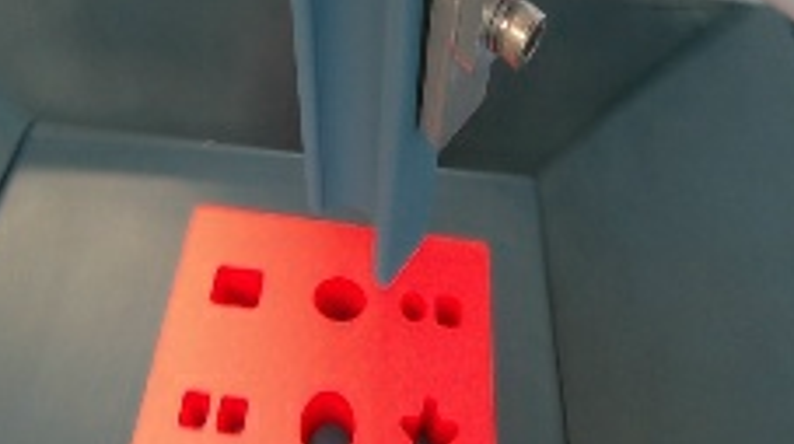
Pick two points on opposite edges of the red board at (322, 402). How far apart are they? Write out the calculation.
Real span ≈ 22.7 cm
Edges: (145, 402), (491, 402)
Apparent span = 491 − 145 = 346 px
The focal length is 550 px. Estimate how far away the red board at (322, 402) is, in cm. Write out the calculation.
Distance from the camera = focal length × real span / apparent span = 550 × 22.7 / 346 = 36.1 cm
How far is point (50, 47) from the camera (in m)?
0.472
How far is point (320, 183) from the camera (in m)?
0.179
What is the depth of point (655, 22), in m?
0.429
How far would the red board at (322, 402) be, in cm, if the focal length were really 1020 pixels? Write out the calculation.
Distance from the camera = focal length × real span / apparent span = 1020 × 22.7 / 346 = 66.9 cm
